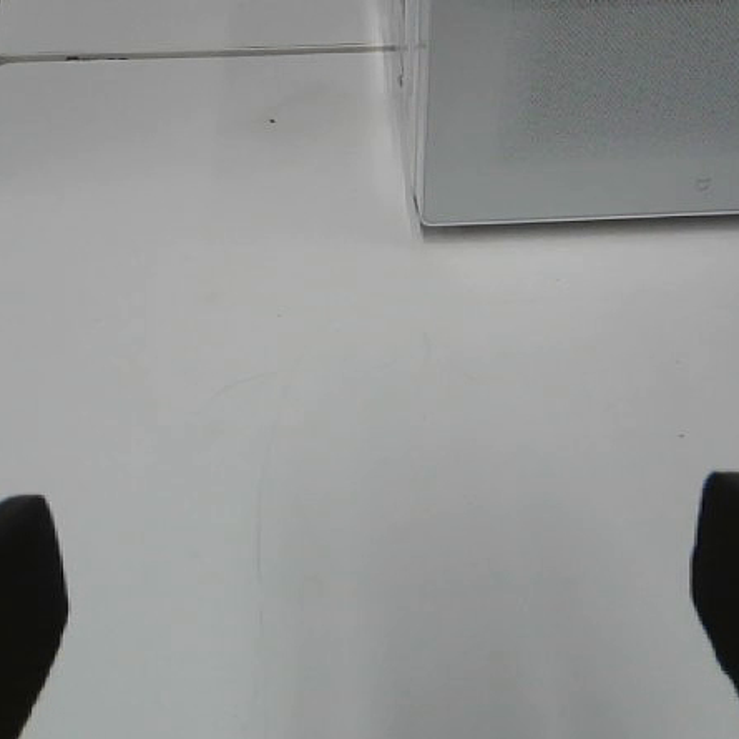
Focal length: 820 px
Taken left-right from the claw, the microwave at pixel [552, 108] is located 107 mm to the right.
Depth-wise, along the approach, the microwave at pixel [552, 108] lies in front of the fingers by 404 mm.
